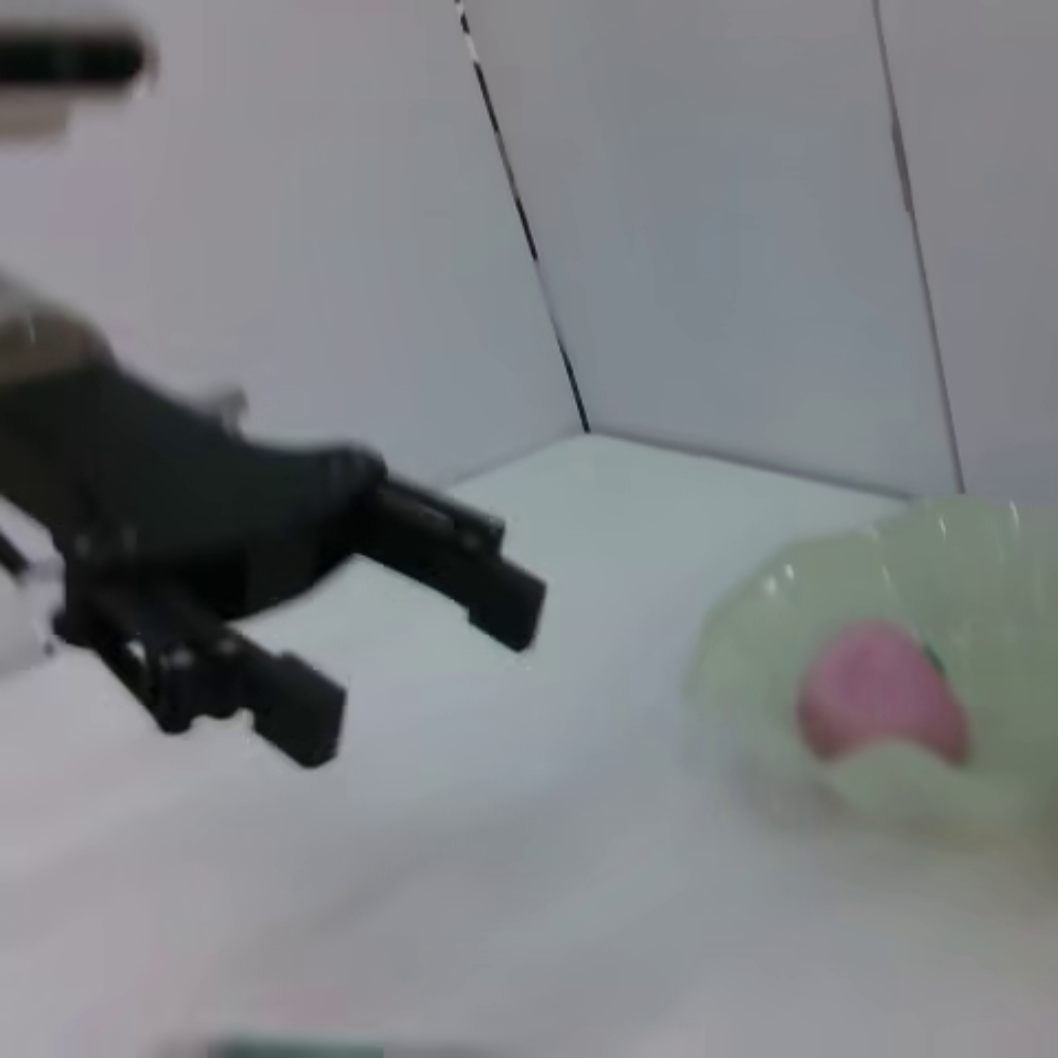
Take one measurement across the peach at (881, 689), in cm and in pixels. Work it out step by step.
Physical size ≈ 5.5 cm
Edge pixels: (801, 688), (951, 691)
Apparent size = sqrt((951 - 801)^2 + (691 - 688)^2) = 150 px
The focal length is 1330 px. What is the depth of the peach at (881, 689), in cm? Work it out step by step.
Depth = focal length * physical size / apparent size = 1330 * 5.5 / 150 = 48.8 cm
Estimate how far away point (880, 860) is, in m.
0.458
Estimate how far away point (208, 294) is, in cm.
87.1
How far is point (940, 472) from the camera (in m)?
0.730
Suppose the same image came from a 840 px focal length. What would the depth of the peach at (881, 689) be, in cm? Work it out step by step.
Depth = focal length * physical size / apparent size = 840 * 5.5 / 150 = 30.8 cm
